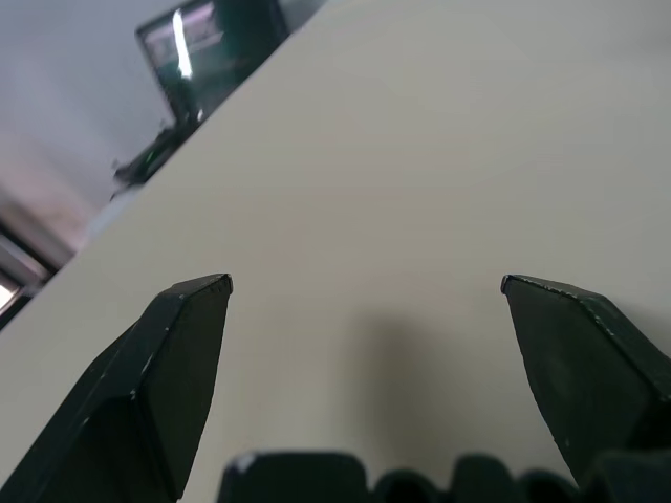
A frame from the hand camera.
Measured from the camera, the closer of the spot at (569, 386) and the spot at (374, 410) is the spot at (569, 386).
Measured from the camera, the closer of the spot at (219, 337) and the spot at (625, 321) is the spot at (625, 321).
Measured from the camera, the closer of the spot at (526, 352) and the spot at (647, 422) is the spot at (647, 422).
